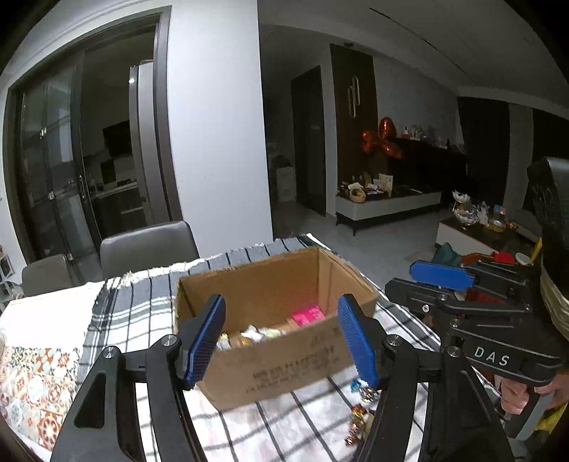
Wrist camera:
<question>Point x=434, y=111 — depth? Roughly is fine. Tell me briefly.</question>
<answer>Around 2.5 m.</answer>
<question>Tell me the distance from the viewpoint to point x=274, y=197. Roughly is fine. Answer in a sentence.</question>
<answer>I'd say 3.6 m.</answer>
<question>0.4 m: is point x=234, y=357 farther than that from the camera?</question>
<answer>nope</answer>
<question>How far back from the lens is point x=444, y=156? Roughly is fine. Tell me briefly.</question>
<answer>Looks like 2.7 m.</answer>
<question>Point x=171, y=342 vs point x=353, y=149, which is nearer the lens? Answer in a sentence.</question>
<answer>That's point x=171, y=342.</answer>
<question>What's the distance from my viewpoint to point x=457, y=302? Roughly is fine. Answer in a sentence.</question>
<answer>The depth is 0.1 m.</answer>
